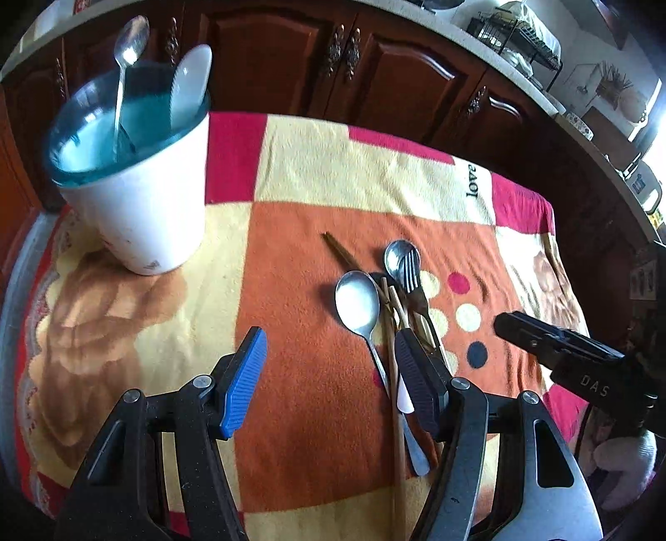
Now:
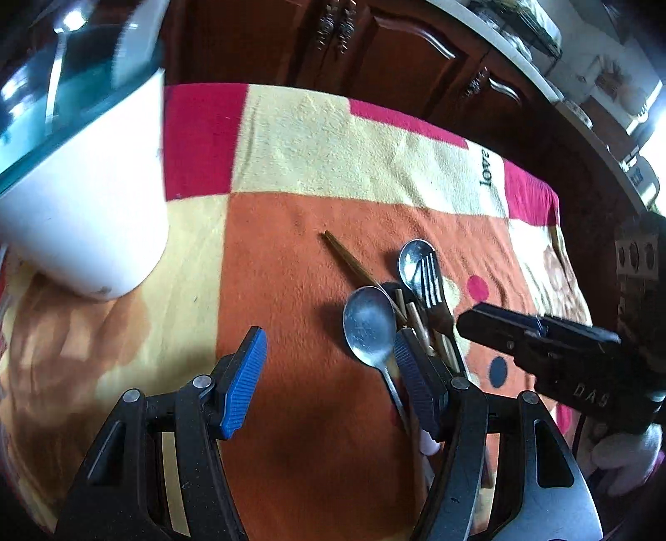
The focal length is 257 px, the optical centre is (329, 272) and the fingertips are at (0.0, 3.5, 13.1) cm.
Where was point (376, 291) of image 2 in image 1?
[362, 275]
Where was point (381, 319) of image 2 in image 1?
[367, 298]
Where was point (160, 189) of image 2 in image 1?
[202, 195]
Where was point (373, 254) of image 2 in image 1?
[364, 250]
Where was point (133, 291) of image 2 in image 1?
[175, 269]
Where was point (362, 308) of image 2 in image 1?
[351, 288]
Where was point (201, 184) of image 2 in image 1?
[230, 193]
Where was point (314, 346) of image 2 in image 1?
[313, 315]
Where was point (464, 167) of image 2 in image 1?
[450, 181]
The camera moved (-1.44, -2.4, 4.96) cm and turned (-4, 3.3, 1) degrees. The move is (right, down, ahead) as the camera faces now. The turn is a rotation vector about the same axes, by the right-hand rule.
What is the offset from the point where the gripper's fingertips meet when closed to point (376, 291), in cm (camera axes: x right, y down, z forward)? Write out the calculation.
Same point in image 1: (362, 275)
Lens distortion: small
Without the rotation = (362, 275) rotated by (4, -3.3, -1) degrees = (347, 257)
Disparity in y = 257 - 291 = -34 px
Pixels from centre = 257 - 272 = -15 px
Depth = (focal length × move down - pixels from centre × move ahead) / disparity = (257 × (-2.4) - (-15) × 4.96) / (-34) = (-616.8 - (-74.4)) / (-34) = -542.4 / (-34) = 16.0 cm
Right of the camera = (x - centre x) × depth / focal length = (376 - 329) × 16.0 / 257 = 2.9 cm
Down from the camera = (y - centre y) × depth / focal length = (291 - 272) × 16.0 / 257 = 1.2 cm
Offset = (right, down, depth) - fingertips = (2.9, 1.2, 16.0) - (0.0, 3.5, 13.1) = (2.9, -2.3, 2.9) cm
Between the fingers? no
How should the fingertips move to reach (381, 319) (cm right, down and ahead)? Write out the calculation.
Same point in image 1: (367, 298)
Lens distortion: small
Without the rotation = (367, 298) rotated by (4, -3.3, -1) degrees = (352, 279)
Disparity in y = 279 - 319 = -40 px
Pixels from centre = 279 - 272 = 7 px
Depth = (focal length × move down - pixels from centre × move ahead) / disparity = (257 × (-2.4) - 7 × 4.96) / (-40) = (-616.8 - 34.72) / (-40) = -651.52 / (-40) = 16.3 cm
Right of the camera ≈ 3.4 cm
Down from the camera ≈ 3.1 cm
Offset = (right, down, depth) - fingertips = (3.4, 3.1, 16.3) - (0.0, 3.5, 13.1) = (3.4, -0.4, 3.2) cm
Between the fingers? no
